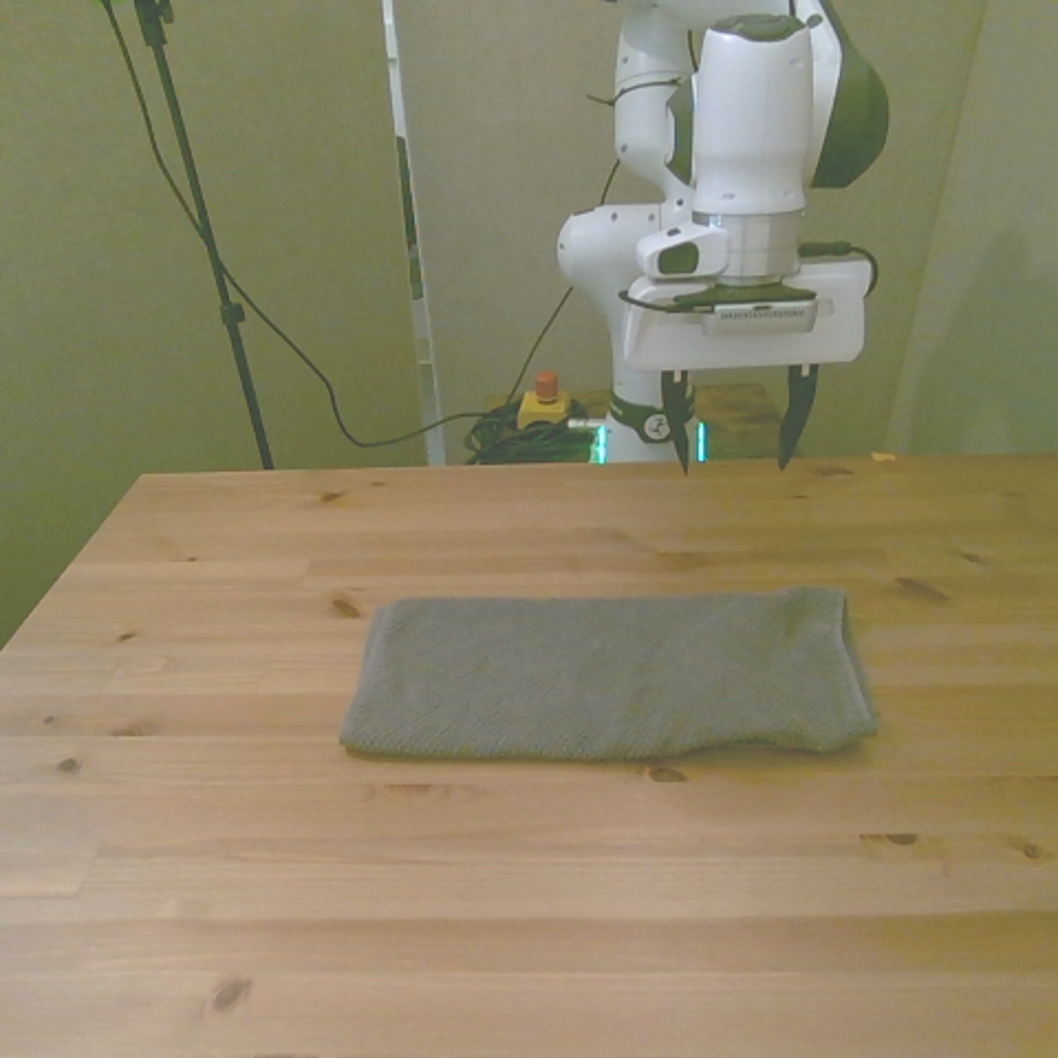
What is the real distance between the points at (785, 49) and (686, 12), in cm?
27.1
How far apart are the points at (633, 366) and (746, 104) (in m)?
0.209
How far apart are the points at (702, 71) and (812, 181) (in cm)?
15.3
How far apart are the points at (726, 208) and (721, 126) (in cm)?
5.6
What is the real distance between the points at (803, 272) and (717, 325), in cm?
7.8
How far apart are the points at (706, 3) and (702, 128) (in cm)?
25.4
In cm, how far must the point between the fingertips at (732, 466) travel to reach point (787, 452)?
4.9
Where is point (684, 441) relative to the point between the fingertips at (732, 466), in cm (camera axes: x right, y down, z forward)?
-4.8, -2.0, -2.2
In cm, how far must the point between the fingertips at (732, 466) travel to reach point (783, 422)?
5.9
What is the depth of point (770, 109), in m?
0.611
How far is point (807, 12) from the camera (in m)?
0.751
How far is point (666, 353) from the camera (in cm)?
72.0
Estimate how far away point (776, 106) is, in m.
0.611
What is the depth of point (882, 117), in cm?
70.1
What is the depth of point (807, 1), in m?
0.757
